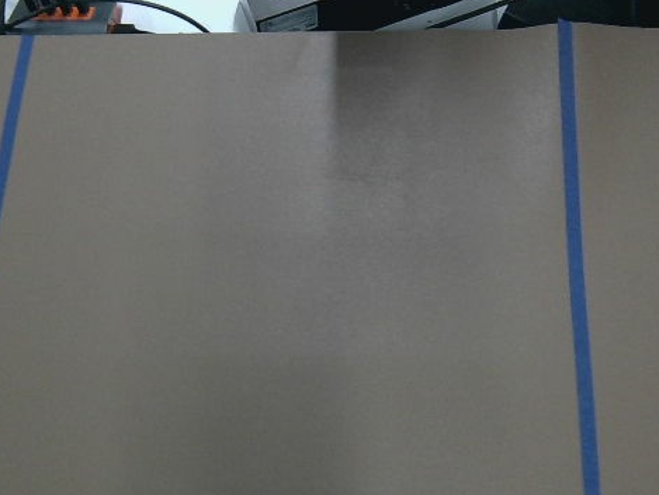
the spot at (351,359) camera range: 41.4 cm
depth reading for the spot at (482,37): 47.9 cm
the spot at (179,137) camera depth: 46.4 cm
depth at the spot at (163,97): 47.4 cm
